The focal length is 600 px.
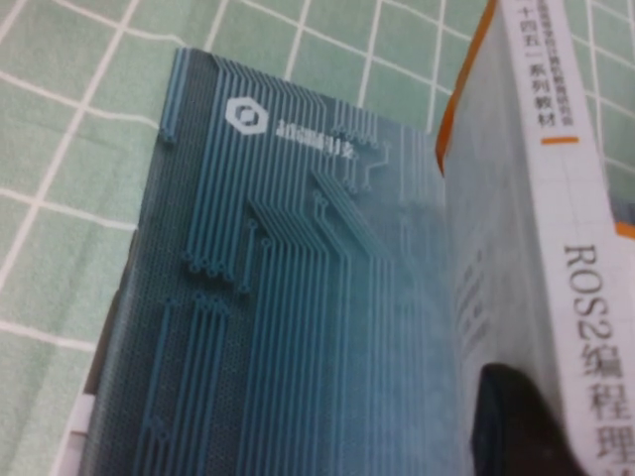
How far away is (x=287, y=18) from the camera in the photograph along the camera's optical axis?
32.9cm

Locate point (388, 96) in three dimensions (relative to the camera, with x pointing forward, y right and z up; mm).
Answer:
(332, 43, 83)

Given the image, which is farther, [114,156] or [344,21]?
[344,21]

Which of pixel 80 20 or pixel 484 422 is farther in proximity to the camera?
pixel 80 20

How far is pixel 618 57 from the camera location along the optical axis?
0.436 metres

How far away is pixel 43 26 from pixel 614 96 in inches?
14.10

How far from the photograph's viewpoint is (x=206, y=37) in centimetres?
30.4

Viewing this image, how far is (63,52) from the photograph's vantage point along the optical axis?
27.0cm

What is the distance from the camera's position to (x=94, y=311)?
0.228 meters

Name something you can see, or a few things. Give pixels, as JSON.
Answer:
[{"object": "book", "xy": [556, 198]}, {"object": "teal cover", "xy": [259, 298]}]

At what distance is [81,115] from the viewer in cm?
26.0

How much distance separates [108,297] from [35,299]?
2.5 cm

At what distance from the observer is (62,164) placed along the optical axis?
0.248 meters

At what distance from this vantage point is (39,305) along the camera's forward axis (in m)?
0.222

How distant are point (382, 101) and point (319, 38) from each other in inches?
1.94

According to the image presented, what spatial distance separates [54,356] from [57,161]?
0.082m

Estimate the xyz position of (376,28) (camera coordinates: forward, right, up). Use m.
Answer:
(0.351, 0.039, 0.127)

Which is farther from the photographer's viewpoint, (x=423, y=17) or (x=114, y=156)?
(x=423, y=17)
